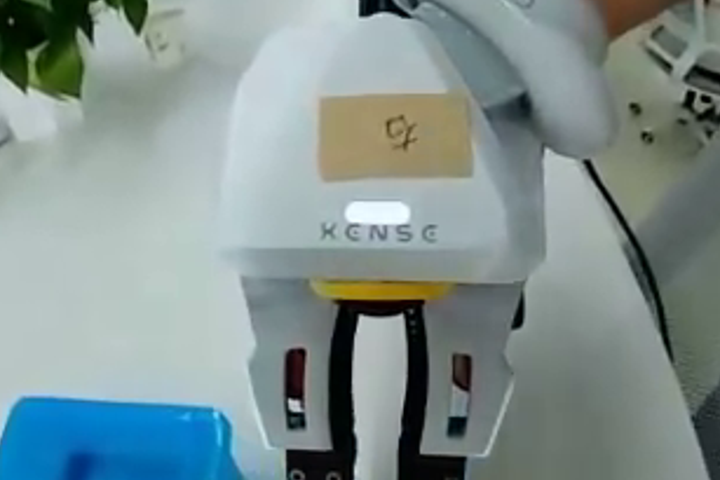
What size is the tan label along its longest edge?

0.025 meters.

